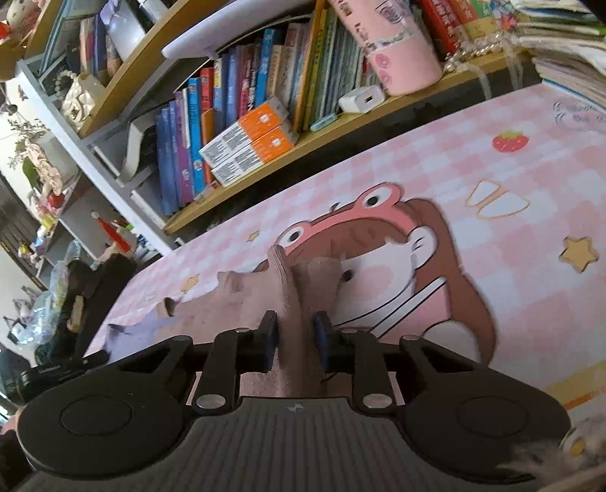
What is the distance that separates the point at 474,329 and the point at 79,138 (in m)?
0.659

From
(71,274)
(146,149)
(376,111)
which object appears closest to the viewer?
(376,111)

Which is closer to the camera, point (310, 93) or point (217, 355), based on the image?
point (217, 355)

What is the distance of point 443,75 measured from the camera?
0.269 meters

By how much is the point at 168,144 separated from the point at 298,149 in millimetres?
282

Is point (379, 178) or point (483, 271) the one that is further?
point (379, 178)

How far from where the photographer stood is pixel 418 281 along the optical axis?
156mm

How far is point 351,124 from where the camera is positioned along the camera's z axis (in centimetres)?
34.1

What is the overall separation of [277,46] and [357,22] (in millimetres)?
141

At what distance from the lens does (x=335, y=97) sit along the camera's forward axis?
374mm

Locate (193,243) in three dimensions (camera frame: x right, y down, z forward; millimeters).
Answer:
(-177, -14, 487)

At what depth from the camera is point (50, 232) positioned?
739 millimetres

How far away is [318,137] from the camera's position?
1.201 feet

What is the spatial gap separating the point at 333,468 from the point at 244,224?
377 millimetres

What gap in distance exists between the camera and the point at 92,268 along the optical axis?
0.652 m

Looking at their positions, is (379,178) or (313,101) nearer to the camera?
(379,178)

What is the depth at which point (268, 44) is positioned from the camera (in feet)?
1.097

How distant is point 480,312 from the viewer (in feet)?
0.382

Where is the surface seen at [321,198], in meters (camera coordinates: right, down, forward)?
(0.032, -0.061, 0.315)

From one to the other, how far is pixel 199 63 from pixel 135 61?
0.129m

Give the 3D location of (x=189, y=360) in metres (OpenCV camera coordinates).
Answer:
(-0.033, 0.035, 0.082)

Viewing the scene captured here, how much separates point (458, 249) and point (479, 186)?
6.5 centimetres

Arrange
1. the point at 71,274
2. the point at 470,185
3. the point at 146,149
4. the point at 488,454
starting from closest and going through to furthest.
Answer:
the point at 488,454 < the point at 470,185 < the point at 146,149 < the point at 71,274
